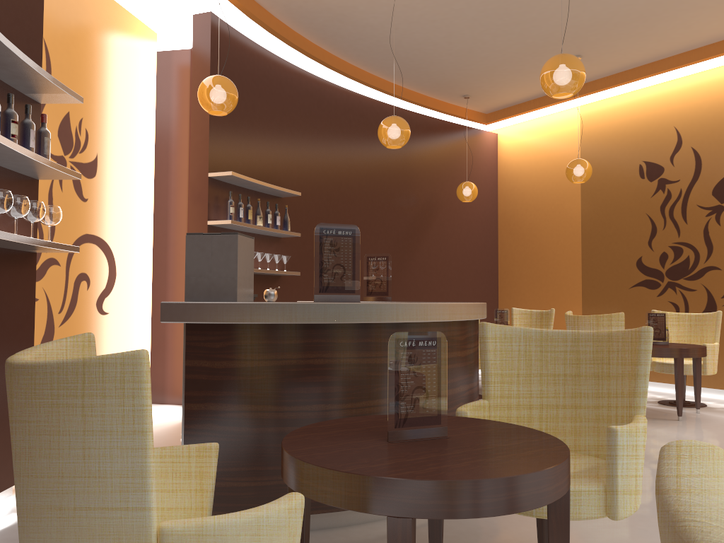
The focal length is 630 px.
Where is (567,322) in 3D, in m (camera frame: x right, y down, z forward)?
(1.94, 0.48, 5.93)

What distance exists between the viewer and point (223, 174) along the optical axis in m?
5.73

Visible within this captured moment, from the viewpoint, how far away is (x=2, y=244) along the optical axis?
122 inches

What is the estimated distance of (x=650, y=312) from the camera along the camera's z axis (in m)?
6.36

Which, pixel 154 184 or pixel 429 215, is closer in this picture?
pixel 154 184

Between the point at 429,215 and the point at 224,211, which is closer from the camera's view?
the point at 224,211

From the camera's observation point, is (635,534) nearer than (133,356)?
No

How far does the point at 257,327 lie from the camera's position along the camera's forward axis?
2986mm

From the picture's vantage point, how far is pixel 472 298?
962 cm

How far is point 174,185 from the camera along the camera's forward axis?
6703 millimetres

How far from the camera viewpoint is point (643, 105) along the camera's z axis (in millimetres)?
8112

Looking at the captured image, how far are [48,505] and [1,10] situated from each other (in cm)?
298

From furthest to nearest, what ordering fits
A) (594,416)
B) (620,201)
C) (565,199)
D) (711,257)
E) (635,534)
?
1. (565,199)
2. (620,201)
3. (711,257)
4. (635,534)
5. (594,416)

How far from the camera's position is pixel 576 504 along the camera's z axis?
219 centimetres

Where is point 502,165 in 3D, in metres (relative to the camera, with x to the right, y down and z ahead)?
(2.24, -1.69, 10.00)

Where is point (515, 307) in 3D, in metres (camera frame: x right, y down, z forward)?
(2.37, 0.55, 9.70)

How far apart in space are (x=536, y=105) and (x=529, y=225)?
1773mm

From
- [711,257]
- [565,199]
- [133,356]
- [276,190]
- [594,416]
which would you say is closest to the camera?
[133,356]

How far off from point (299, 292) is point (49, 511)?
19.5 ft

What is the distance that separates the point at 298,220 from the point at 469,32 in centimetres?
277

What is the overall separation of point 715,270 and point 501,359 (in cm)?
573

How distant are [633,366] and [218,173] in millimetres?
4254

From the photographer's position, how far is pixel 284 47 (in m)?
6.87
